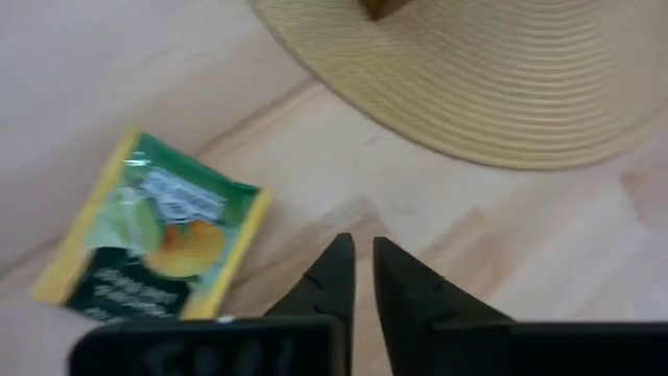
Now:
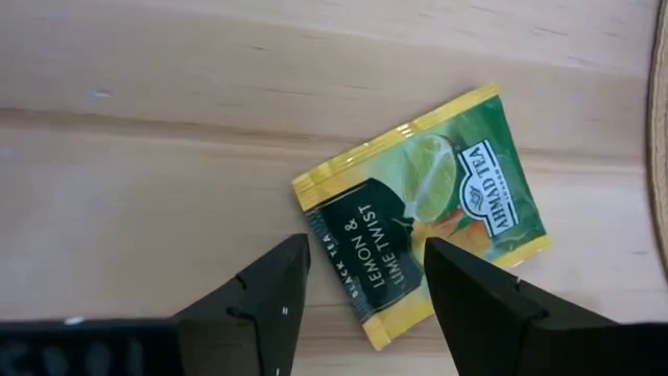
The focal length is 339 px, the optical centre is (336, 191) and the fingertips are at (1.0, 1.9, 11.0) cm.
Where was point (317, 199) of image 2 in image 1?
[58, 291]
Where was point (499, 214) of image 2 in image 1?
[204, 205]
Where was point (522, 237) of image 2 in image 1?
[242, 205]
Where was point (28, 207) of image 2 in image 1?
out of view
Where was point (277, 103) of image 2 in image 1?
out of view
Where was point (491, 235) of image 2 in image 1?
[213, 223]
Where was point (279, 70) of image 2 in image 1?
out of view
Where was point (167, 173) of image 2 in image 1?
out of view
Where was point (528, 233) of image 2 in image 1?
[244, 199]
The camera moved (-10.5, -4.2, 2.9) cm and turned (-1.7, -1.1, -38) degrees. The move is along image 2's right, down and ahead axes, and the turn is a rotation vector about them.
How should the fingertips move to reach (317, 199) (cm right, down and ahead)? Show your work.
In image 1: (58, 291)
Lens distortion: small
With the camera's turn undone = (58, 291) rotated by (1.7, 1.1, 38) degrees = (69, 93)
Shift in x = 69 - 317 = -248 px
Pixels from centre = 69 - 336 = -267 px
Depth = (focal length * move right - pixels from centre * move ahead) / shift = (339 * (-10.5) - (-267) * 2.9) / (-248) = (-3559.5 - (-774.3)) / (-248) = -2785.2 / (-248) = 11.2 cm
Right of the camera = (x - centre x) * depth / focal length = (317 - 336) * 11.2 / 339 = -0.6 cm
Down from the camera = (y - centre y) * depth / focal length = (199 - 191) * 11.2 / 339 = 0.3 cm
Offset = (right, down, depth) - fingertips = (-0.6, 0.3, 11.2) - (1.0, 1.9, 11.0) = (-1.6, -1.6, 0.2) cm
Between the fingers? maybe
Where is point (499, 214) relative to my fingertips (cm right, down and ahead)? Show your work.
In image 1: (204, 205)
Lens distortion: small
With the camera's turn undone = (204, 205) rotated by (1.7, 1.1, 38) degrees = (233, 114)
Shift in x = 233 - 499 = -266 px
Pixels from centre = 233 - 336 = -103 px
Depth = (focal length * move right - pixels from centre * move ahead) / shift = (339 * (-10.5) - (-103) * 2.9) / (-266) = (-3559.5 - (-298.7)) / (-266) = -3260.8 / (-266) = 12.3 cm
Right of the camera = (x - centre x) * depth / focal length = (499 - 336) * 12.3 / 339 = 5.9 cm
Down from the camera = (y - centre y) * depth / focal length = (214 - 191) * 12.3 / 339 = 0.8 cm
Offset = (right, down, depth) - fingertips = (5.9, 0.8, 12.3) - (1.0, 1.9, 11.0) = (4.9, -1.1, 1.3) cm
Between the fingers? no
